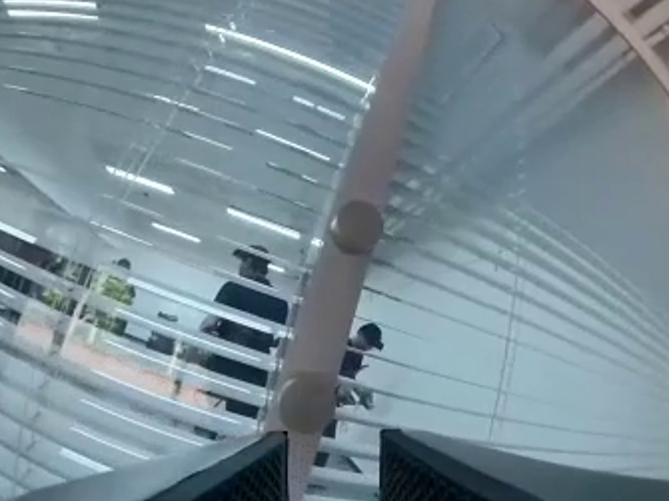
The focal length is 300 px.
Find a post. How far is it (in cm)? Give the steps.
Location: (350, 230)
Edges: (334, 201), (382, 215)
Apparent size = √((382 − 334)² + (215 − 201)²) = 50 px
Physical size ≈ 3.1 cm
Depth = focal length × physical size / apparent size = 300 × 3.1 / 50 = 18.6 cm
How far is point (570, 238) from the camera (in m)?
0.297
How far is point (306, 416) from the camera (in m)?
0.155
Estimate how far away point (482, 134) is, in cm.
28.1
